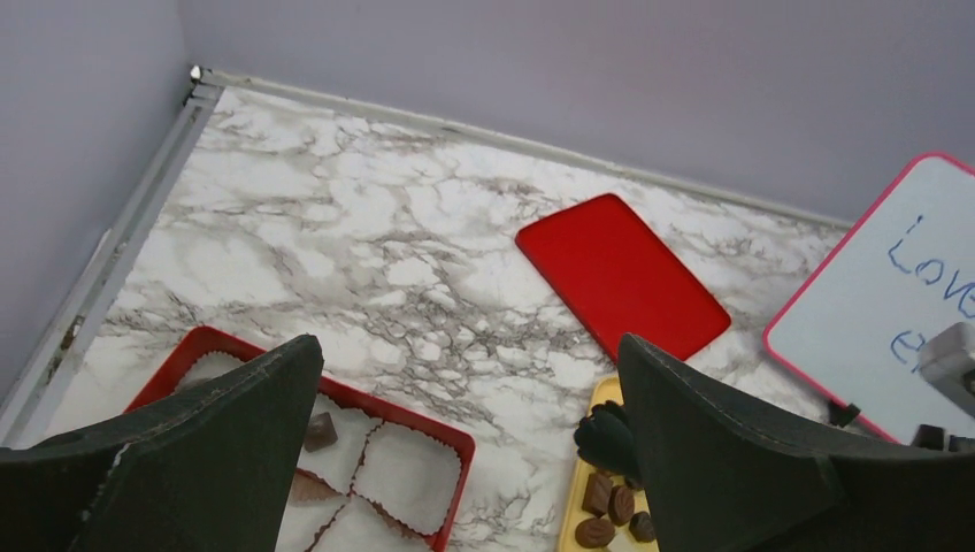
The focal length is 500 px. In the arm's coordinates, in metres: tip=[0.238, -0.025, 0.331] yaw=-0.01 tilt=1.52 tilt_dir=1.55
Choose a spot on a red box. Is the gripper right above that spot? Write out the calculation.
Red box: pixel (205, 339)
Going straight down, the gripper lands at: (365, 536)
Gap right in the image ≈ -0.153 m
Gap up in the image ≈ 0.133 m
Image right, in the arm's axes = (cos(yaw), sin(yaw)) = (cos(-0.01), sin(-0.01)) = (1.000, -0.010)
Image up, in the arm's axes = (-sin(yaw), cos(yaw)) = (0.010, 1.000)
Move = gap right * image right + gap up * image up = -0.153 * (1.000, -0.010) + 0.133 * (0.010, 1.000) = (-0.152, 0.135) m
Goal = tip + move = (0.238, -0.025) + (-0.152, 0.135) = (0.086, 0.110) m
Distance to move = sqrt((-0.152)^2 + 0.135^2) = 0.203 m
Lined up (within 0.02 m)? 0.203 >= 0.02, so no
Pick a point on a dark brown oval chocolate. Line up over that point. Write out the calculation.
Dark brown oval chocolate: pixel (621, 499)
Going straight down, the gripper lands at: (365, 536)
Gap right in the image ≈ 0.228 m
Gap up in the image ≈ 0.040 m
Image right, in the arm's axes = (cos(yaw), sin(yaw)) = (cos(-0.01), sin(-0.01)) = (1.000, -0.010)
Image up, in the arm's axes = (-sin(yaw), cos(yaw)) = (0.010, 1.000)
Move = gap right * image right + gap up * image up = 0.228 * (1.000, -0.010) + 0.040 * (0.010, 1.000) = (0.228, 0.038) m
Goal = tip + move = (0.238, -0.025) + (0.228, 0.038) = (0.466, 0.013) m
Distance to move = sqrt(0.228^2 + 0.038^2) = 0.231 m
Lined up to begin with (within 0.02 m)? 0.231 >= 0.02, so no
